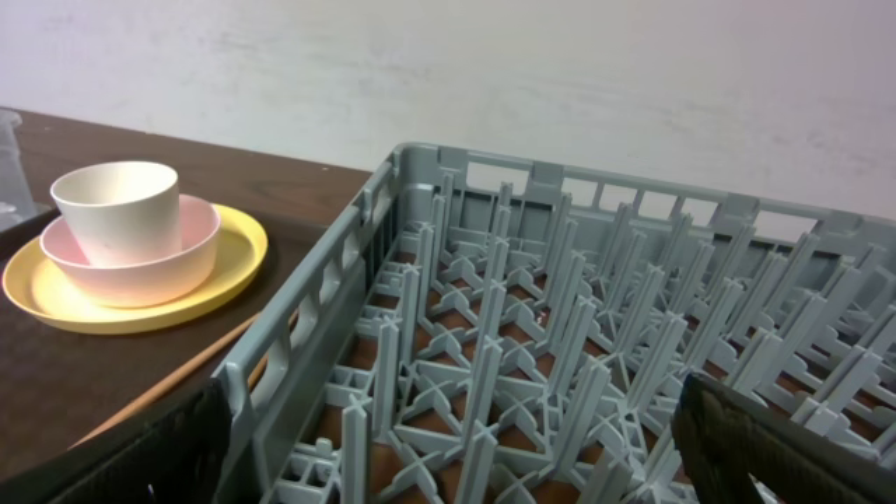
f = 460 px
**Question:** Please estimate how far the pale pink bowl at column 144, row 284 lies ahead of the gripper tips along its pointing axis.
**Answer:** 8.3 inches

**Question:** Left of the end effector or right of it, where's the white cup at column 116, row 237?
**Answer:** Left

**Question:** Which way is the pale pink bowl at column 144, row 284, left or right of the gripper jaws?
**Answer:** Left

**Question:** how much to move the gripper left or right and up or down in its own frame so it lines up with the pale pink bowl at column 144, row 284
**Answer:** 8.5 inches left, 3.4 inches down

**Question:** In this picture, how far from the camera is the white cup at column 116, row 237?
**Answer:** 12.1 inches

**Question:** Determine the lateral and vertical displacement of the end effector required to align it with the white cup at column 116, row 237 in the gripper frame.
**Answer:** 8.8 inches left, 1.9 inches down

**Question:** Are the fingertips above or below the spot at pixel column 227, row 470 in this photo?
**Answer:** Above

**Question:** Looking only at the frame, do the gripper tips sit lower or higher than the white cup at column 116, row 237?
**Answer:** Lower

